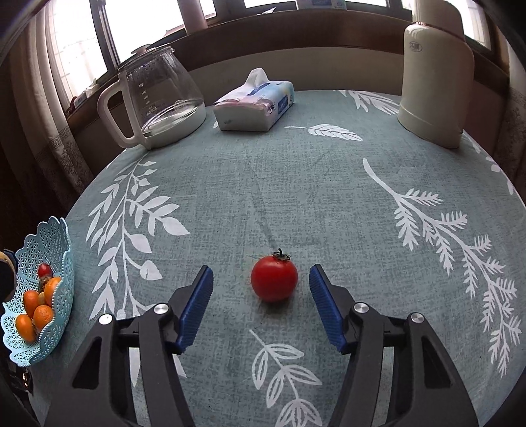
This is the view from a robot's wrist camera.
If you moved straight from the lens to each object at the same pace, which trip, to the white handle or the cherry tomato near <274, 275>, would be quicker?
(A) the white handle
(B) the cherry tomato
(B)
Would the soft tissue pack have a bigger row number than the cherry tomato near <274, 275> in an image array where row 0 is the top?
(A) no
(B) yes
(A)
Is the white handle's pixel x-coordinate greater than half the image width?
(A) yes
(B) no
(B)
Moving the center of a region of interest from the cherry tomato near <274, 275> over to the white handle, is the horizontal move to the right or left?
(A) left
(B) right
(A)
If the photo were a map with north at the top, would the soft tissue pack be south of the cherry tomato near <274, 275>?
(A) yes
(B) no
(B)
